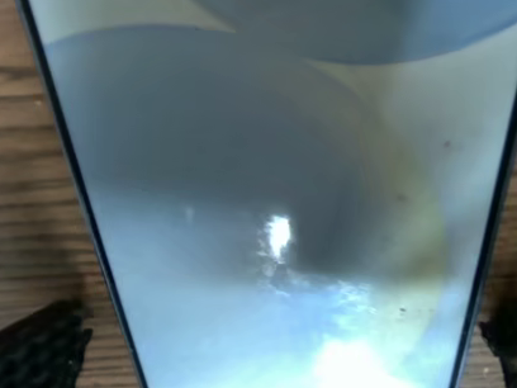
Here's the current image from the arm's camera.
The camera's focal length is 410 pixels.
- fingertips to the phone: 0.056 metres.
